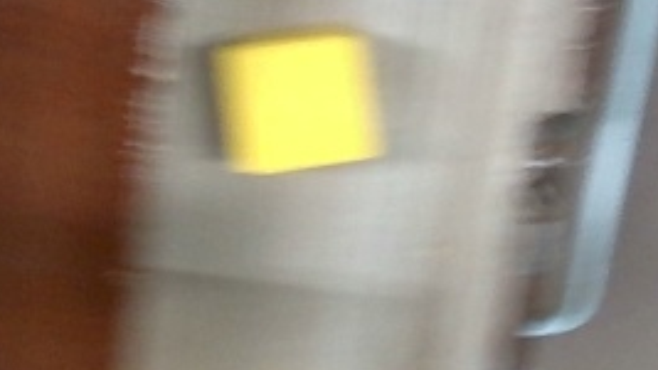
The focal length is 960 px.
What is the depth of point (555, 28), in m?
0.376
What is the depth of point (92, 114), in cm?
31.5
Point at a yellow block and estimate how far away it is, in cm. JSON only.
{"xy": [294, 92], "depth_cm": 35.4}
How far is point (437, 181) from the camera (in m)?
0.422
